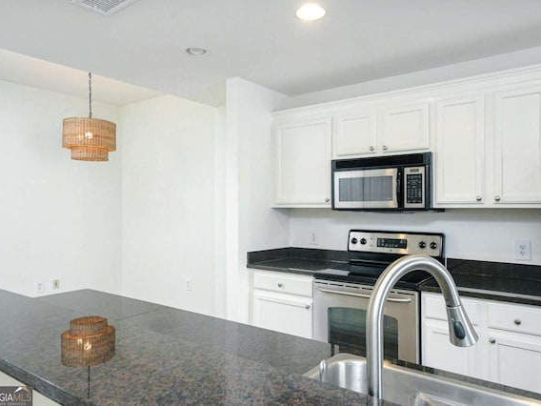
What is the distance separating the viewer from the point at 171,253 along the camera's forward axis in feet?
15.9

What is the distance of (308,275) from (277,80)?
153 centimetres

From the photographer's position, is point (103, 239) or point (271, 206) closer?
point (271, 206)

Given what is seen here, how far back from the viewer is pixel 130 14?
223cm

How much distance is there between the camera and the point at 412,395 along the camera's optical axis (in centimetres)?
107

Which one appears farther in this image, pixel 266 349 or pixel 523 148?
pixel 523 148

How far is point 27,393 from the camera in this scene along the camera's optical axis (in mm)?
878

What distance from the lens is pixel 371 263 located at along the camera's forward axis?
3245 millimetres

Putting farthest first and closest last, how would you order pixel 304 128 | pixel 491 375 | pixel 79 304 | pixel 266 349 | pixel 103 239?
pixel 103 239 → pixel 304 128 → pixel 491 375 → pixel 79 304 → pixel 266 349

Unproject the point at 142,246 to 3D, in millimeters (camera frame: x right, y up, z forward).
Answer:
(-1542, -522, 5208)

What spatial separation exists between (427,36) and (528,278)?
5.32ft

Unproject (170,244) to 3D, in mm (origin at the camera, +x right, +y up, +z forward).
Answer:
(-1117, -466, 4853)

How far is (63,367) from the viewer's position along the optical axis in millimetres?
752

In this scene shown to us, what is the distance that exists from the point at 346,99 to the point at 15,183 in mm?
3507

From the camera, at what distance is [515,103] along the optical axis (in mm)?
2490

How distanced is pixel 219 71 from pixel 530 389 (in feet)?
9.05

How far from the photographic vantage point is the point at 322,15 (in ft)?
7.33

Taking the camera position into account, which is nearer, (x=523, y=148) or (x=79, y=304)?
(x=79, y=304)

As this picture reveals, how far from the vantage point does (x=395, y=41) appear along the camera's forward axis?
8.45 ft

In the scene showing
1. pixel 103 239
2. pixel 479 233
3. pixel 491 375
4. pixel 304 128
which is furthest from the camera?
pixel 103 239

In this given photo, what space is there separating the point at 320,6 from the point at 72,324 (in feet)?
5.97

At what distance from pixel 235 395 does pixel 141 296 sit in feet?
16.0

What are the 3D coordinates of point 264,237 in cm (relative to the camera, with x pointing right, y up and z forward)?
(-5, -29, 356)
